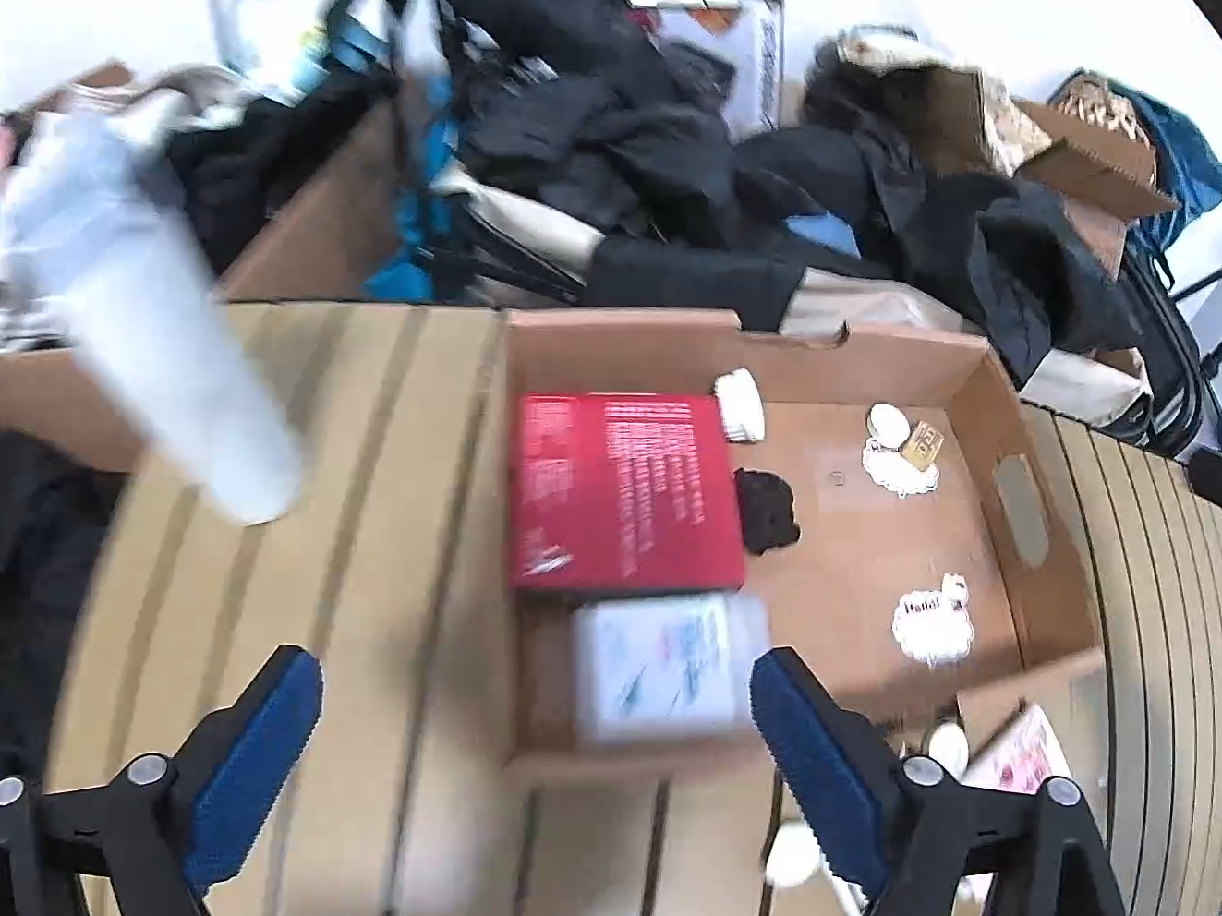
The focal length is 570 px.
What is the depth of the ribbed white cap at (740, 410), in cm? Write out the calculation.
Physical span ≈ 4.1 cm
Endpoints: (730, 371), (750, 444)
Span in pixels = √((750 - 730)² + (444 - 371)²) = 76 px
Depth = focal length × physical span / span in pixels = 570 × 4.1 / 76 = 30.8 cm
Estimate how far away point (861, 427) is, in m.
0.317
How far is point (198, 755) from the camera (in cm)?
6.8
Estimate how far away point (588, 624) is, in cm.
22.9
